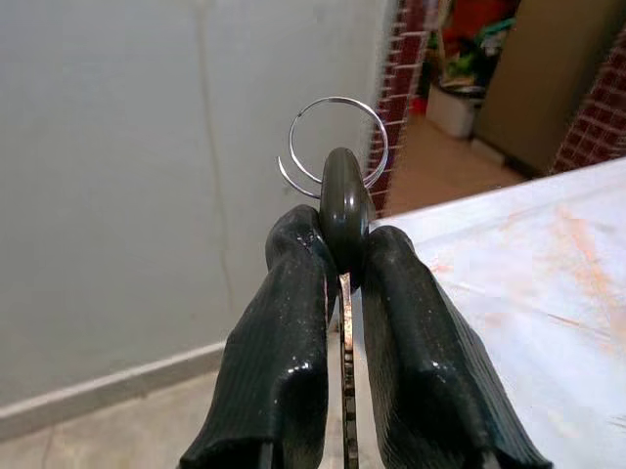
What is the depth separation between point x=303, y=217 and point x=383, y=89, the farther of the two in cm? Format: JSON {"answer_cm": 58.9}
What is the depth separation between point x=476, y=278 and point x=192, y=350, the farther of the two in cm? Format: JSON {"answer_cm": 68.9}
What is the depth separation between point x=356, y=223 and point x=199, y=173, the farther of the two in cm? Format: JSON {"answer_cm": 57.6}
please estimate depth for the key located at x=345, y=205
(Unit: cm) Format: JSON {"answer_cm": 9.3}
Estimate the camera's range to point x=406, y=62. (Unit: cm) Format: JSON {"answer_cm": 65.9}
